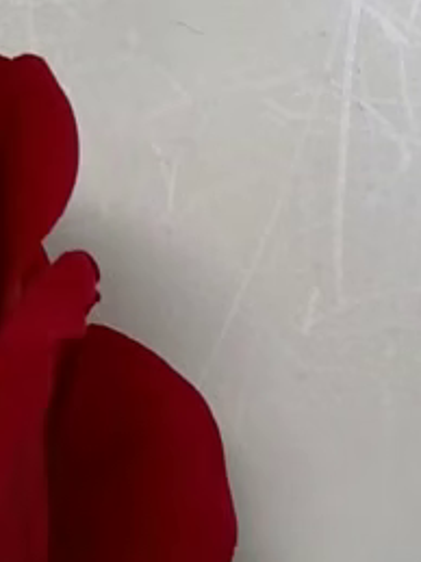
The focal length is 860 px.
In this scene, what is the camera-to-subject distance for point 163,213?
11.8 centimetres

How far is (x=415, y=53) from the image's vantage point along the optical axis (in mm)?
128

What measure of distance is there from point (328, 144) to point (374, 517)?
2.03 inches

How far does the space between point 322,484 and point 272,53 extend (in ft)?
0.196

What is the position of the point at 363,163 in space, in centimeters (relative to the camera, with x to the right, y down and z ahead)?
(2.1, -1.6, 12.4)

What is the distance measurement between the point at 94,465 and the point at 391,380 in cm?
4.6

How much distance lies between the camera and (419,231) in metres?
0.123

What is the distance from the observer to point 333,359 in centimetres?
11.8

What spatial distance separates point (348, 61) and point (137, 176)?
0.110 feet

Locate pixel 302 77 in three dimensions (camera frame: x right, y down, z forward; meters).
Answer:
(0.012, -0.028, 0.125)

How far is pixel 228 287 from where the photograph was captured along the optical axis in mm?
118

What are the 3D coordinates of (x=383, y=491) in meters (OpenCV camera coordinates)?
(0.023, 0.029, 0.115)

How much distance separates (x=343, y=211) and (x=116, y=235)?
0.103 ft

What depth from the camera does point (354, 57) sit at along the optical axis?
12.6cm

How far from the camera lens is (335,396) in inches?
4.60

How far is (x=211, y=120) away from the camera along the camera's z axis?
0.122m

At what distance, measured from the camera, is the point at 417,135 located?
4.95 inches
